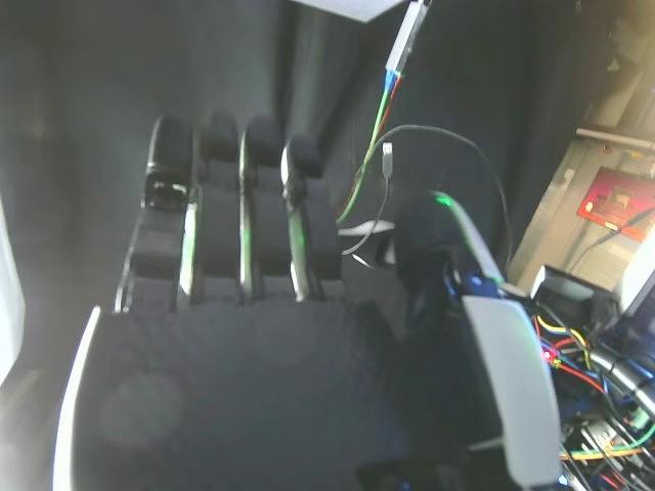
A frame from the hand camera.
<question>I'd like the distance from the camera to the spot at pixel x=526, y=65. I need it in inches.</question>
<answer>32.3</answer>
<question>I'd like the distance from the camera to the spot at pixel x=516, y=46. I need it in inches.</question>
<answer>31.0</answer>
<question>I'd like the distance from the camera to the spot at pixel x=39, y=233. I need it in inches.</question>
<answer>25.0</answer>
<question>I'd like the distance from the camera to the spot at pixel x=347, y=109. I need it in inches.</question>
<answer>28.7</answer>
